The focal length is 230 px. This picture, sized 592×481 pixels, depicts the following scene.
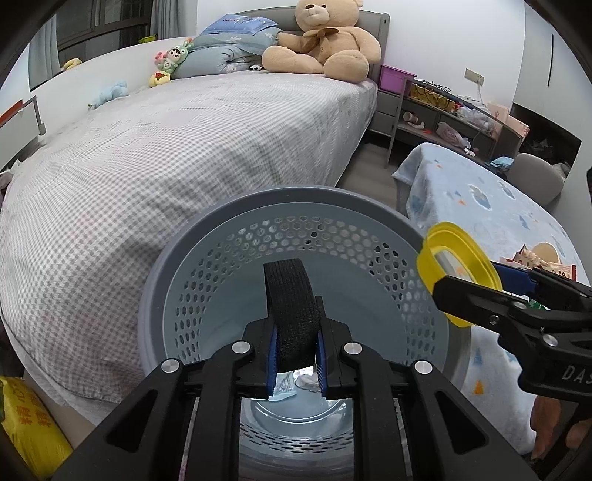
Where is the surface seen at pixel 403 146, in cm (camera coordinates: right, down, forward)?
(79.4, -79.3, 143.6)

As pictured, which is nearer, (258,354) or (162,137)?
(258,354)

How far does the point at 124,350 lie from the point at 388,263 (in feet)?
0.95

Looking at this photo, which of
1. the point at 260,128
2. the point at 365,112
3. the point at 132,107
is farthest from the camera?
the point at 365,112

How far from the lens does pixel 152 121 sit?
277mm

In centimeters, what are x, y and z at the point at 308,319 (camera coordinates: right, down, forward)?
(0.5, 2.9, 9.7)

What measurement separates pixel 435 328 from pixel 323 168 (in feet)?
1.60

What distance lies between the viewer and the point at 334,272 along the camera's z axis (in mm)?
298

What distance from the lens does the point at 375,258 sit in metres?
0.26

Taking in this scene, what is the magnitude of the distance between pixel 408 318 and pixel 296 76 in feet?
3.35

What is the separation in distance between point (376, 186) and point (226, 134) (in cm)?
99.9

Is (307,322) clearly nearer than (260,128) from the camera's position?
Yes

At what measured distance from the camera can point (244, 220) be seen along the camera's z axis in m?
0.24

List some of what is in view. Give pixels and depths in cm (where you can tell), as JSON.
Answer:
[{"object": "grey-blue perforated basket", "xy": [207, 266], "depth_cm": 22.6}, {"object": "yellow bag", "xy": [26, 418]}, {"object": "checked sheet", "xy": [166, 155], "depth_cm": 19.9}, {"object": "teddy bear", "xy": [326, 40]}]

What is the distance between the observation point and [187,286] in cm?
19.6

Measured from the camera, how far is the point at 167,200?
0.603 ft

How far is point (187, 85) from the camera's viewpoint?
62.3 centimetres

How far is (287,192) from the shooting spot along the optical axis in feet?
0.78
